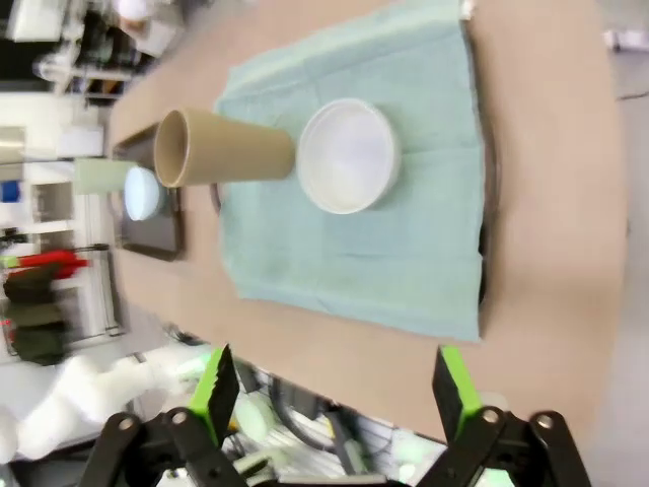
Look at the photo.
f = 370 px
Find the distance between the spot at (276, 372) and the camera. about 56.4 cm
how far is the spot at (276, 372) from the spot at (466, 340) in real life about 32.5 cm
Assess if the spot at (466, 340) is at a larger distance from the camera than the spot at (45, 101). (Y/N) N
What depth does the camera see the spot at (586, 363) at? about 27.2 cm
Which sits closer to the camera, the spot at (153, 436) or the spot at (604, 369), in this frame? the spot at (153, 436)
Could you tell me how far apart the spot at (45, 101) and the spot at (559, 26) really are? about 424.1 cm
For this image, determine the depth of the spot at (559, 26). about 24.4 cm
